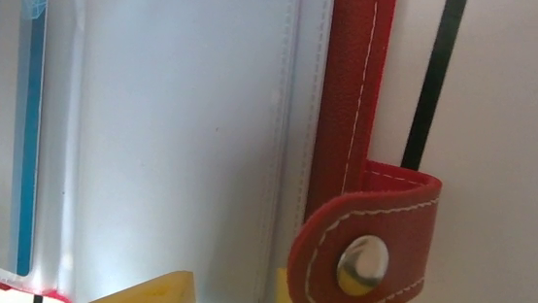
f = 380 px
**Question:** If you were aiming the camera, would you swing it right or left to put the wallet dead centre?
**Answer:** left

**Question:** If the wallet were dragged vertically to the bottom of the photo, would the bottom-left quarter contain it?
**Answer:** yes

